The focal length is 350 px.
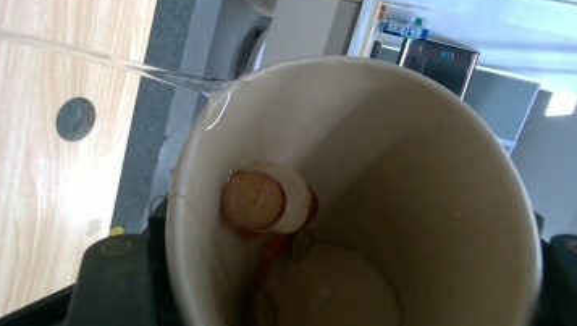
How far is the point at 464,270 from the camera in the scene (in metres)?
0.087

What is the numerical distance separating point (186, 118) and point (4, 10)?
142.6 centimetres

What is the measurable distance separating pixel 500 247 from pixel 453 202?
0.060 feet

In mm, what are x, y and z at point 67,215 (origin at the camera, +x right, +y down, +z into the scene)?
(-258, 61, 416)

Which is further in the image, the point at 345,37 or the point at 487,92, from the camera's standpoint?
the point at 487,92

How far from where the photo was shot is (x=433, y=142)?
95 millimetres

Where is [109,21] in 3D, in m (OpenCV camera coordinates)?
(-0.195, -0.154, 0.383)

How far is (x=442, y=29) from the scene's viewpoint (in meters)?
1.443

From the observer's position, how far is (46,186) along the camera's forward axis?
37.7cm

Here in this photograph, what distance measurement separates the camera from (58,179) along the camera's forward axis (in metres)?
0.391

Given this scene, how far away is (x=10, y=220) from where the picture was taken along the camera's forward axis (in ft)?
1.159

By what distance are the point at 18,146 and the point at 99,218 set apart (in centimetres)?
16.2

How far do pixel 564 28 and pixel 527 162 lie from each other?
3.623ft

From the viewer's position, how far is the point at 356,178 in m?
0.133

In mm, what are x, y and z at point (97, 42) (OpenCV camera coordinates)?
(-205, -130, 379)

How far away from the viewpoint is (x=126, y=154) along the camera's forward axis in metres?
1.385

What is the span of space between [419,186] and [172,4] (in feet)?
4.746

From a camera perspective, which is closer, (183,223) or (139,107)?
(183,223)

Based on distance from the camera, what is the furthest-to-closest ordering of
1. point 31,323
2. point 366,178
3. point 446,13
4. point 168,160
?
point 168,160
point 446,13
point 366,178
point 31,323

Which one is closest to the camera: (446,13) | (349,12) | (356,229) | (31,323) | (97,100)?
(31,323)

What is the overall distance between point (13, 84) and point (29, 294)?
9.56 inches

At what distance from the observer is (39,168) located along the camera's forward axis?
364 mm

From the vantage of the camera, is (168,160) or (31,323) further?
(168,160)
